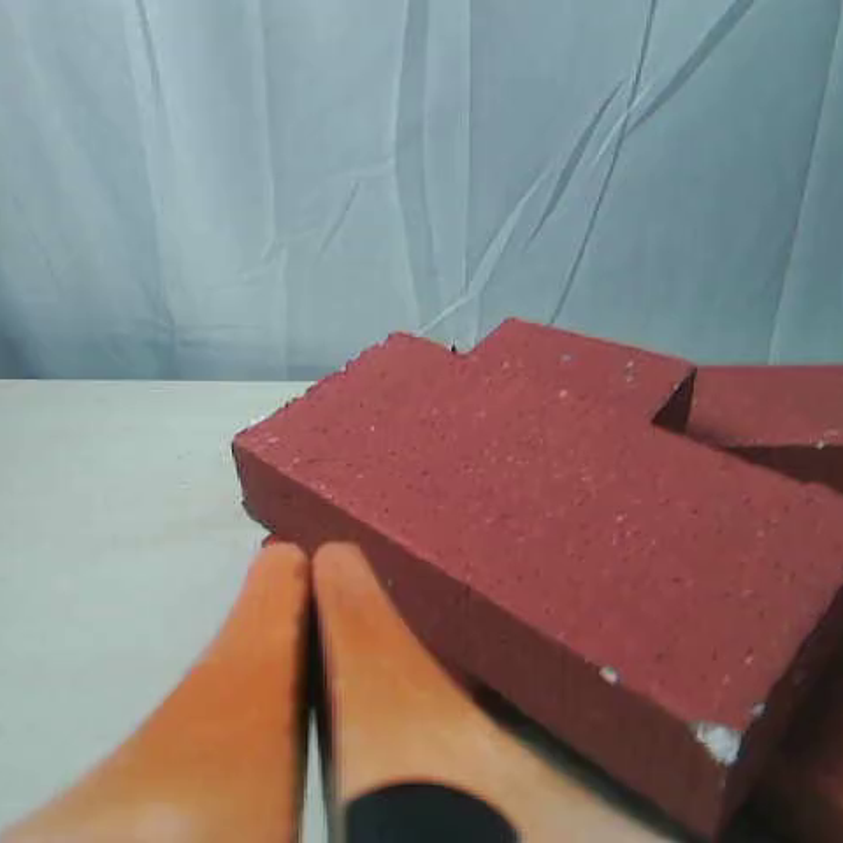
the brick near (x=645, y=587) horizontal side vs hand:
right
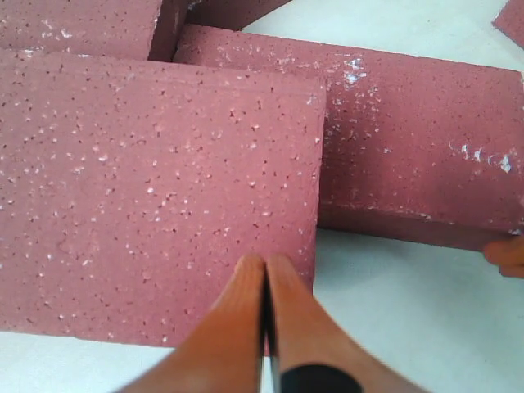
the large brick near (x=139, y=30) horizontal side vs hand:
left
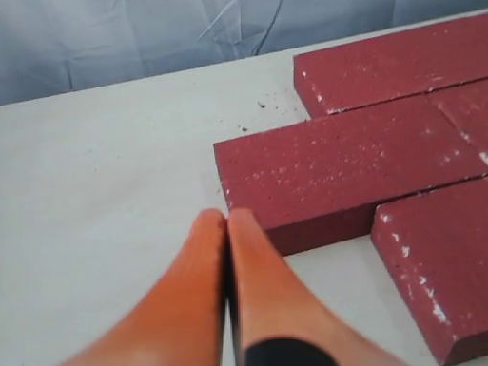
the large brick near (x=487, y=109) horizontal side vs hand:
right
